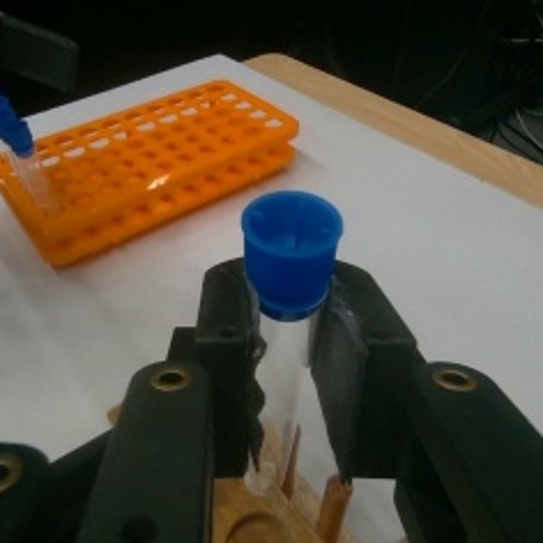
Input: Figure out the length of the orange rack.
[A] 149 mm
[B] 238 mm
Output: B
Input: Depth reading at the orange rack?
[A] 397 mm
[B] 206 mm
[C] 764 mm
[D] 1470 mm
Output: A
